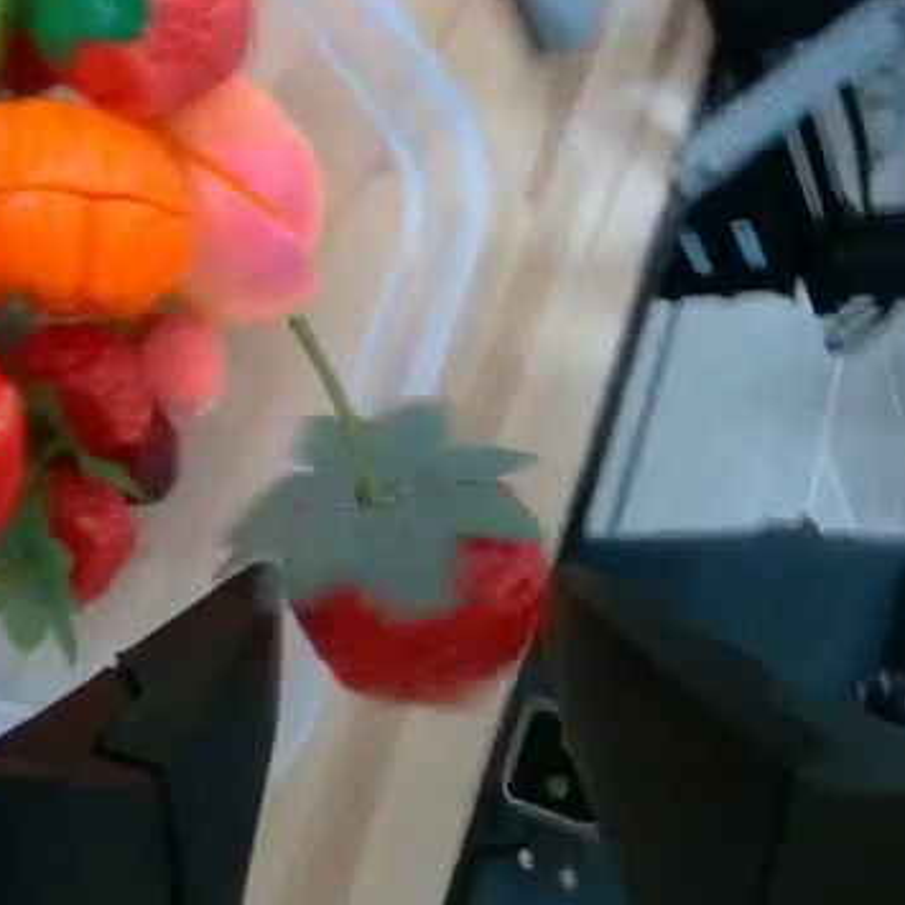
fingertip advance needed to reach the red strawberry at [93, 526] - 57 millimetres.
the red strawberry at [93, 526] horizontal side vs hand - Left.
